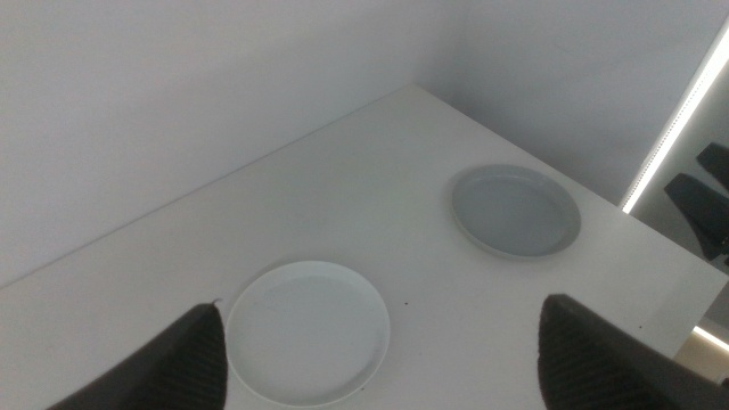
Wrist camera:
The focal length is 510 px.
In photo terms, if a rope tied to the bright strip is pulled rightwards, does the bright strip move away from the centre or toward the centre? away from the centre
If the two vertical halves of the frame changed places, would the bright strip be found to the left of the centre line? yes
